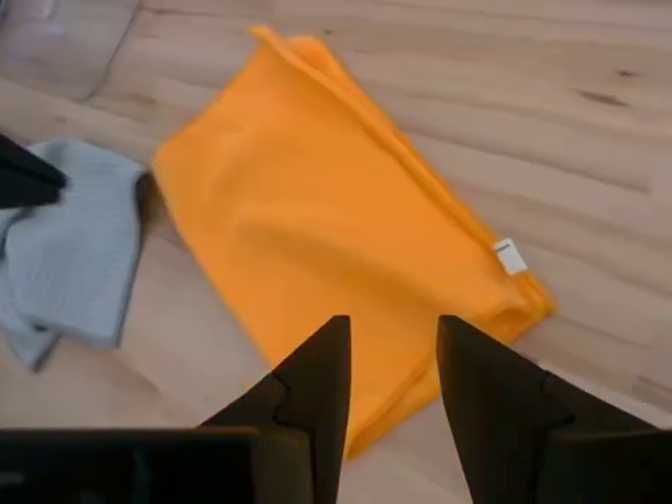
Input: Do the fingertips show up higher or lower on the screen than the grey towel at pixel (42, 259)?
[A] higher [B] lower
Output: B
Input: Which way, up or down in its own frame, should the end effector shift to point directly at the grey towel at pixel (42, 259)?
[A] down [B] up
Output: A
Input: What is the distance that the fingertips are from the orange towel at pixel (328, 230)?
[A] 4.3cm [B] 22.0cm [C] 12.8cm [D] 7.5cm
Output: B
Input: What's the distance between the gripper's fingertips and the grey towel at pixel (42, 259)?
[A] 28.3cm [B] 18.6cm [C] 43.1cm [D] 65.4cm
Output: C
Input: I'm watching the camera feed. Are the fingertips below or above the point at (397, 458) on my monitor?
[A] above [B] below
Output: A
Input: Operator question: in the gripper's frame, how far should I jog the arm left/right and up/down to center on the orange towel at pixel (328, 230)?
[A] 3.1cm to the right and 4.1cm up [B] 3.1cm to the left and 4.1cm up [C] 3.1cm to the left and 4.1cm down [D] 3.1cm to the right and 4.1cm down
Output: C
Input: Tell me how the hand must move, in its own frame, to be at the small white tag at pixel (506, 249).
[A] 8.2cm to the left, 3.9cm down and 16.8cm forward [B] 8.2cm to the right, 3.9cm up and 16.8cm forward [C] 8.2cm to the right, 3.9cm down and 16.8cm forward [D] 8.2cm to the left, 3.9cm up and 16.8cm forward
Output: C
